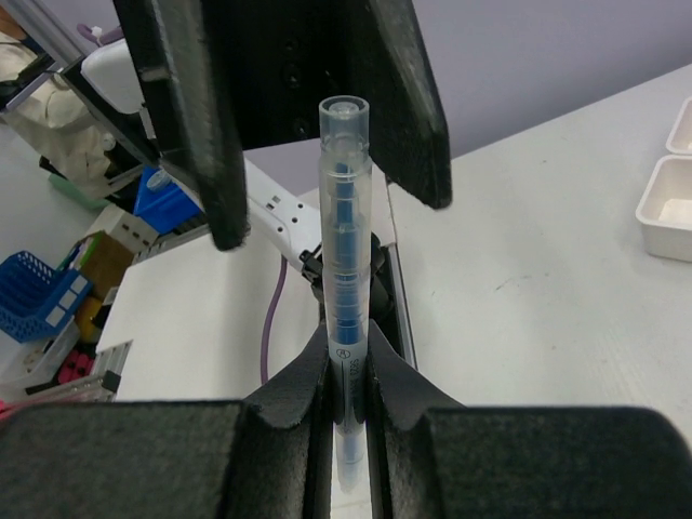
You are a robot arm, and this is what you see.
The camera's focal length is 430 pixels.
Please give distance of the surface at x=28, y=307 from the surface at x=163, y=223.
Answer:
approximately 1490 millimeters
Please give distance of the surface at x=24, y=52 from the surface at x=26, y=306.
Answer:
approximately 1231 millimeters
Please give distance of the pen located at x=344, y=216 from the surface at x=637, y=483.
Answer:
approximately 53 millimeters
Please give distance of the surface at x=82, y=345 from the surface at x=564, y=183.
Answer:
approximately 2328 millimeters
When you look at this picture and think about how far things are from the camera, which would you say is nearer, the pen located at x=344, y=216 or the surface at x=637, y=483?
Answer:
the surface at x=637, y=483
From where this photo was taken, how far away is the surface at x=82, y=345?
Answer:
approximately 2121 millimeters
